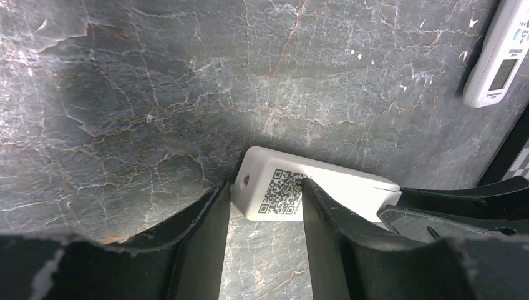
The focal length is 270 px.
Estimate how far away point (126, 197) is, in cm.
12.5
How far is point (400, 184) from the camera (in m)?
0.264
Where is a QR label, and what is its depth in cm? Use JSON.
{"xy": [281, 201], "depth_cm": 14.8}
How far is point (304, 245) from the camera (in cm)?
22.5
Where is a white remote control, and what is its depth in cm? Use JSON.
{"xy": [506, 43], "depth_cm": 20.3}
